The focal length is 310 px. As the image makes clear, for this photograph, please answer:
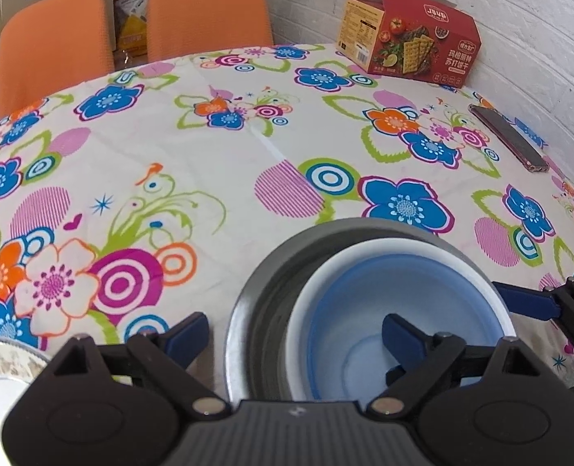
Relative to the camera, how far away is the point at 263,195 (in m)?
0.219

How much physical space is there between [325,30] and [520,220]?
79.4cm

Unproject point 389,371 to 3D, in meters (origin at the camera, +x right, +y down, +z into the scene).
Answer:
(0.050, 0.069, 0.134)

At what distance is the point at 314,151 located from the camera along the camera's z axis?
10.24 inches

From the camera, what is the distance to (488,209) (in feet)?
0.815

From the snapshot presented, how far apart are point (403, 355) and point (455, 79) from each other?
0.544 m

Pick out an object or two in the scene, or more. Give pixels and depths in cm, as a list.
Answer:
- box [409, 49]: 38.8 cm
- phone [507, 137]: 35.1 cm
- smaller bowl [405, 299]: 14.3 cm
- wider metal bowl [258, 311]: 11.7 cm

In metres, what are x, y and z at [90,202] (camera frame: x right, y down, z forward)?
(-0.149, -0.024, 0.195)

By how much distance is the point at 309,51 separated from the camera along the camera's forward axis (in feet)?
1.476

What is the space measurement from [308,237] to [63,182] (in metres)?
0.217

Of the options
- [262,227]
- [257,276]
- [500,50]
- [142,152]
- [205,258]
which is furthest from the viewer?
[500,50]

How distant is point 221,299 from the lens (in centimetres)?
16.4

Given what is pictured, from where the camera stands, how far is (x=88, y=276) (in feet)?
0.523

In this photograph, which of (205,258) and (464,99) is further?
(464,99)

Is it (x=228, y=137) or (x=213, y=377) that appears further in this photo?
(x=228, y=137)

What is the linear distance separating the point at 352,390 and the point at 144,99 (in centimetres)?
34.1

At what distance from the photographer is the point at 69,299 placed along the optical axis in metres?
0.148

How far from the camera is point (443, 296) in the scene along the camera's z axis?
136mm
